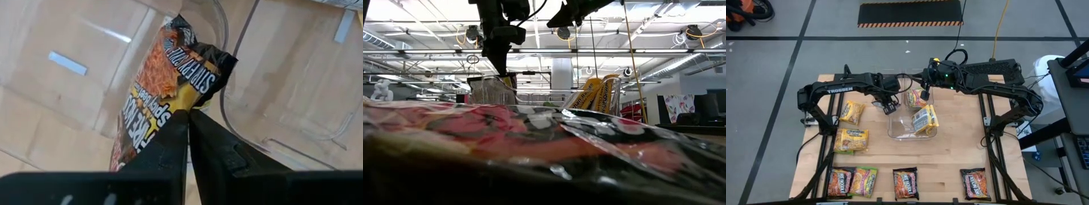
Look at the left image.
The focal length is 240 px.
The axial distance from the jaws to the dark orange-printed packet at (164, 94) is 2.0 cm.
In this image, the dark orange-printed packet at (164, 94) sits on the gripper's left.
